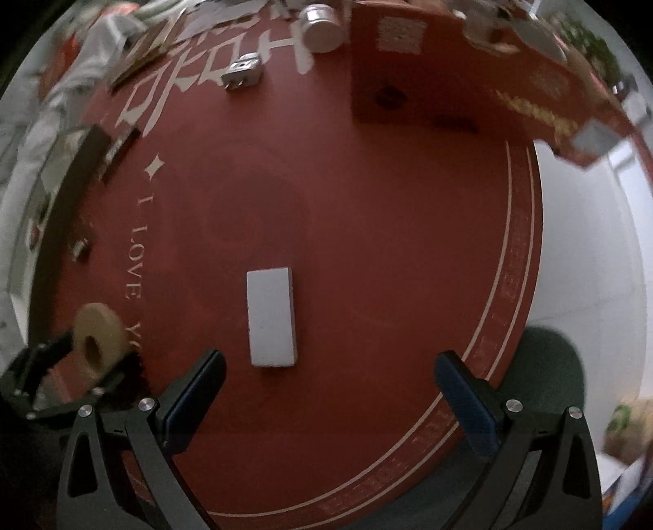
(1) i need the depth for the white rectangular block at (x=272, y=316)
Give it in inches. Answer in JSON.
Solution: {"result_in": 4.9}
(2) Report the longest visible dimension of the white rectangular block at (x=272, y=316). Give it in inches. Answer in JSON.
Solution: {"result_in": 2.0}
